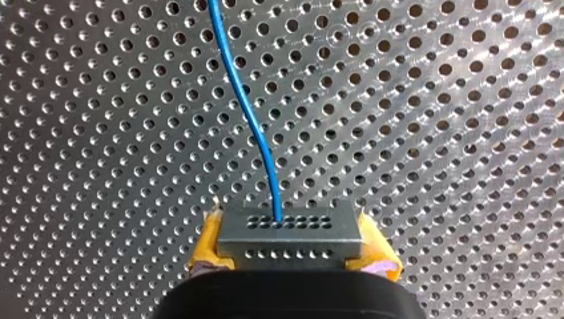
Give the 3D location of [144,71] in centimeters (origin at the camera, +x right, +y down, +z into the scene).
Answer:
(-10.3, -7.3, 29.6)

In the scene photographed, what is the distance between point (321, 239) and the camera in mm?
112

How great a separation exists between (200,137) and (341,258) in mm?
223

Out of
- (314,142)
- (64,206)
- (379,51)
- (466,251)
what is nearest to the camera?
(379,51)

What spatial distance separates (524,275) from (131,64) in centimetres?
35.8

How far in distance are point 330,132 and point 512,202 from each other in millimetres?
150

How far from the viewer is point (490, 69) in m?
0.270

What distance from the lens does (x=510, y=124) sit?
28.4cm

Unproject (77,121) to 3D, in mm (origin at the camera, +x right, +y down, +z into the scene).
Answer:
(-164, -39, 320)

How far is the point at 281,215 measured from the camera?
12.1 centimetres

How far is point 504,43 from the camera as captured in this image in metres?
0.262

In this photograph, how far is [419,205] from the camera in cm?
31.9

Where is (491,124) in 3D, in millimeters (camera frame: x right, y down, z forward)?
(147, -33, 285)

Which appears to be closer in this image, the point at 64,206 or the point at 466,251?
the point at 466,251

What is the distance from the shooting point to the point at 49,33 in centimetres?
29.1

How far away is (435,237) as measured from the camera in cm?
33.1

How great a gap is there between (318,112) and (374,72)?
0.048m

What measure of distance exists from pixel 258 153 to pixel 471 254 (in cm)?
19.5

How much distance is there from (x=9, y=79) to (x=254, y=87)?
0.192 m

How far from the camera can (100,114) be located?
315mm

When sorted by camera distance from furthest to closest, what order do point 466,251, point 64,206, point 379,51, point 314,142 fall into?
point 64,206
point 466,251
point 314,142
point 379,51

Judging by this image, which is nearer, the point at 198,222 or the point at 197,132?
the point at 197,132
